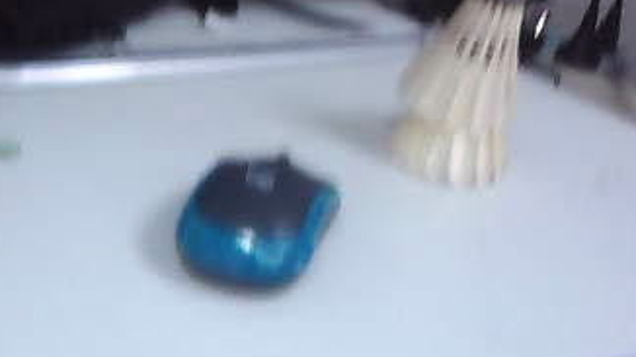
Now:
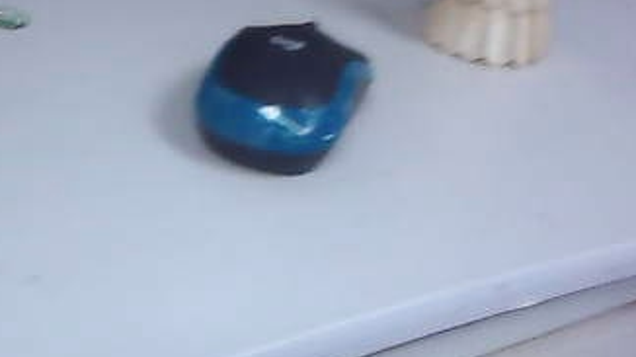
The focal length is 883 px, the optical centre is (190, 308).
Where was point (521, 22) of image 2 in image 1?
[481, 146]
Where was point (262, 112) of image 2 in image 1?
[237, 245]
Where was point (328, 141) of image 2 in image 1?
[299, 269]
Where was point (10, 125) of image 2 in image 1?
[4, 255]
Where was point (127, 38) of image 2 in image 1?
[114, 164]
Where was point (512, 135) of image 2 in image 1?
[472, 255]
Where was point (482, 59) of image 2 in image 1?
[446, 180]
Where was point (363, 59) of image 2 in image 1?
[331, 189]
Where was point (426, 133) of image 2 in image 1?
[392, 254]
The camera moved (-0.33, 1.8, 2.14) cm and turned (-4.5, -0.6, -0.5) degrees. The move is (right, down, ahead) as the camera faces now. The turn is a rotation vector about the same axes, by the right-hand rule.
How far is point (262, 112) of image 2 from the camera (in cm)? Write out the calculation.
Same point in image 1: (237, 245)
Lens distortion: small
Without the rotation = (237, 245) rotated by (4.5, 0.6, 0.5) degrees = (248, 175)
Shift in y = 175 - 112 = 63 px
Pixels from centre = 175 - 308 = -133 px
Depth = (focal length · move down - pixels from centre · move ahead) / shift = (883 · 1.8 - (-133) · 2.14) / 63 = (1589.4 - (-284.62)) / 63 = 1874.02 / 63 = 29.7 cm
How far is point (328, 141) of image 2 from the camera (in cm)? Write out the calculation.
Same point in image 1: (299, 269)
Lens distortion: small
Without the rotation = (299, 269) rotated by (4.5, 0.6, 0.5) degrees = (310, 200)
Shift in y = 200 - 141 = 59 px
Pixels from centre = 200 - 308 = -108 px
Depth = (focal length · move down - pixels from centre · move ahead) / shift = (883 · 1.8 - (-108) · 2.14) / 59 = (1589.4 - (-231.12)) / 59 = 1820.52 / 59 = 30.9 cm
